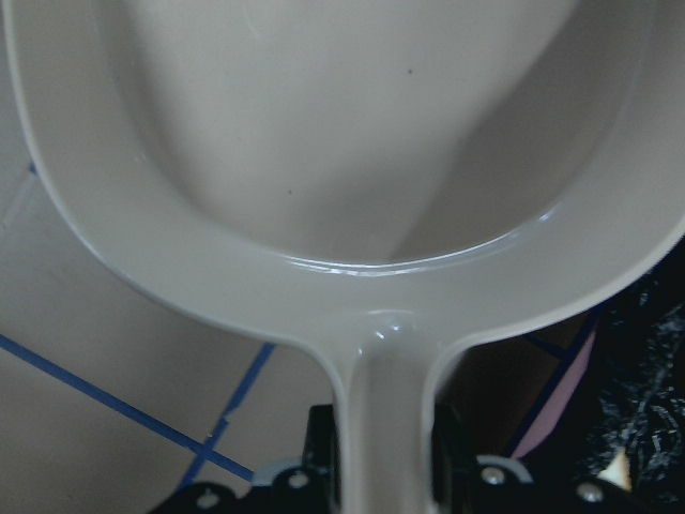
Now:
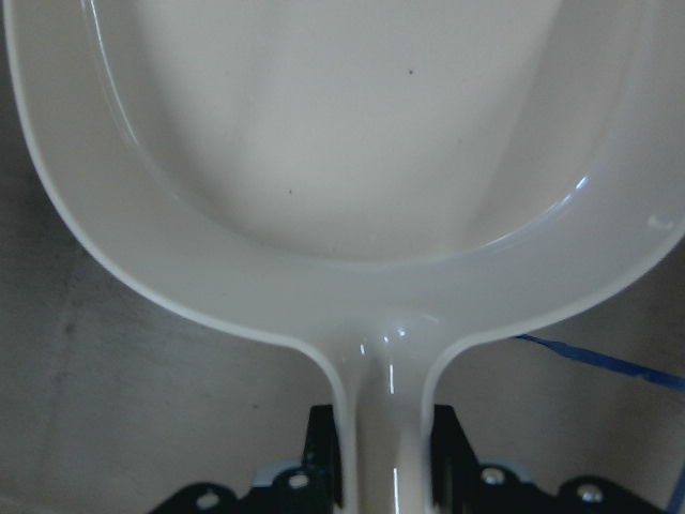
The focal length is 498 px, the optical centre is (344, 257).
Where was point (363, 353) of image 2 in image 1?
moved
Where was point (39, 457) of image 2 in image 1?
out of view
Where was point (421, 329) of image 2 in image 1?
moved
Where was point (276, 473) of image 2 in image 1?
on the gripper
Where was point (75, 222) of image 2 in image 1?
moved
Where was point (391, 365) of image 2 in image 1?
moved
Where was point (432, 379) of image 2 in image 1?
moved
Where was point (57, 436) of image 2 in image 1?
out of view
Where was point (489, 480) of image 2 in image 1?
on the gripper
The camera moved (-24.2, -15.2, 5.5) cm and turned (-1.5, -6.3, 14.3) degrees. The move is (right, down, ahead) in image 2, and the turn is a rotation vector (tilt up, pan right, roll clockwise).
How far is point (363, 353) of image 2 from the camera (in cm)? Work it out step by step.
Same point in image 1: it moved, so can't triangulate
Estimated depth ≈ 15.8 cm
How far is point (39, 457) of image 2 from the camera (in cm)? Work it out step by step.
Same point in image 1: out of view, so can't triangulate
Estimated depth ≈ 38.8 cm
